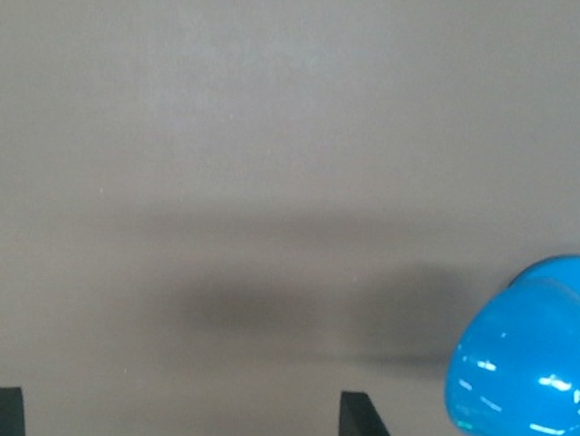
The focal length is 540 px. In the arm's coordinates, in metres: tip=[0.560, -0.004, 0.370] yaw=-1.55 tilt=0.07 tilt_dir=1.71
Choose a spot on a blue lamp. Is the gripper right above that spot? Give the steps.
Blue lamp: pixel (541, 385)
Spot straight below the gripper: (233, 220)
Gap right in the image ≈ 0.181 m
Gap up in the image ≈ -0.059 m
Image right, in the arm's axes = (cos(yaw), sin(yaw)) = (cos(-1.55), sin(-1.55)) = (0.021, -1.000)
Image up, in the arm's axes = (-sin(yaw), cos(yaw)) = (1.000, 0.021)
Move = gap right · image right + gap up · image up = 0.181 · (0.021, -1.000) + (-0.059) · (1.000, 0.021) = (-0.055, -0.182) m
Target = tip + move = (0.560, -0.004) + (-0.055, -0.182) = (0.505, -0.186) m
Distance to move = √((-0.055)² + (-0.182)²) = 0.190 m
Lined up (within 0.02 m)? 0.190 ≥ 0.02, so no
